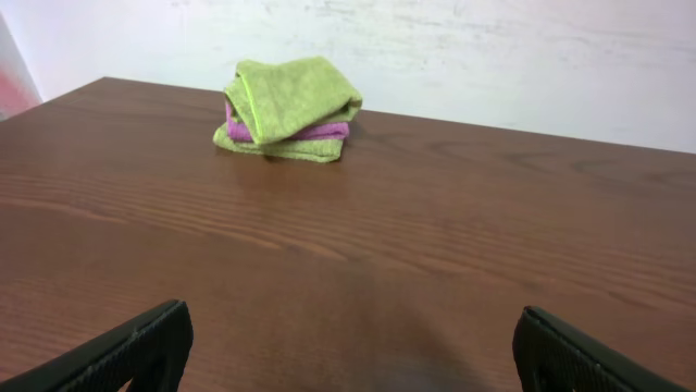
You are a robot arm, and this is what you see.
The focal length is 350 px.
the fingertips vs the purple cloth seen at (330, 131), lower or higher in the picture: lower
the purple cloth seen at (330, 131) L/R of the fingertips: left
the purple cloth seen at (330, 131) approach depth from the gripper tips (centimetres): 38.1
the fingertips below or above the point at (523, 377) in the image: above
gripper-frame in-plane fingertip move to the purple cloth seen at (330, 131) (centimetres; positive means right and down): (-2.7, 5.5)
